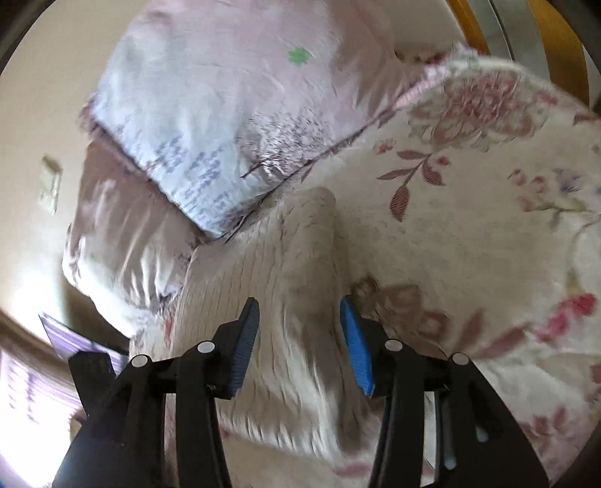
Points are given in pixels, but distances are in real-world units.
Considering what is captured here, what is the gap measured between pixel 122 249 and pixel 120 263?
0.035m

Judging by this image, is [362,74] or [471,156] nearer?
[471,156]

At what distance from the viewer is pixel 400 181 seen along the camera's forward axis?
0.196 metres

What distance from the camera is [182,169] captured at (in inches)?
11.61

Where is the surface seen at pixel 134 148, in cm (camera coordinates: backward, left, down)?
(-27.8, 26.6, -15.4)

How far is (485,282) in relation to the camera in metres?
0.108

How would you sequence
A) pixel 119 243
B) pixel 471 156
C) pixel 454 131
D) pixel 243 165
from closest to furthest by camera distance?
pixel 471 156 < pixel 454 131 < pixel 243 165 < pixel 119 243

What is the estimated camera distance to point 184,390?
0.179 feet

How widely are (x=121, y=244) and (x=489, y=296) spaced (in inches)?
20.53

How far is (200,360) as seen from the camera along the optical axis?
6.9 cm

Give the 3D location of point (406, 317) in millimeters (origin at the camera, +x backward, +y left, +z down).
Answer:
(-138, -71, 49)

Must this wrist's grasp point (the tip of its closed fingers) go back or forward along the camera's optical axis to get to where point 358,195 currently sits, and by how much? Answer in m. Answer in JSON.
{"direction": "forward", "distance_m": 0.097}

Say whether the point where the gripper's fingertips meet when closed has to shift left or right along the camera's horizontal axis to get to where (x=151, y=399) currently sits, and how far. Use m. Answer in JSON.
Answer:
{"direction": "left", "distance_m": 0.052}

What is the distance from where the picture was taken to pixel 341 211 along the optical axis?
9.16 inches

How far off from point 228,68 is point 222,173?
0.145 m

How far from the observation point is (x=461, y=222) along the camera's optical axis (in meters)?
0.138

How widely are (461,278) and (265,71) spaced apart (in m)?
0.274

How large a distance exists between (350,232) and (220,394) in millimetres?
178

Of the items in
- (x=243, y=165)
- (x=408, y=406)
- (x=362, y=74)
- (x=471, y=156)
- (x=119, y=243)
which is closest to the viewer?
(x=408, y=406)

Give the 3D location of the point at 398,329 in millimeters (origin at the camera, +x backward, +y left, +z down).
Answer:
(-138, -66, 57)

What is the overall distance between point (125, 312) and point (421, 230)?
0.619 m

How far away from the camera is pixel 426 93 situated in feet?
0.720

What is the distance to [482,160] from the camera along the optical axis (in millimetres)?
142

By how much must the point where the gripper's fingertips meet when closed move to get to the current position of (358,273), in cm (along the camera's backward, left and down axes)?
(-5.6, -4.7, -1.3)

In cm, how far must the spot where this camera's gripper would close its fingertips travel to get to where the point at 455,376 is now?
9.0

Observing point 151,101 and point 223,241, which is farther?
point 223,241

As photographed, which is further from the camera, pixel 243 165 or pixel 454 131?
pixel 243 165
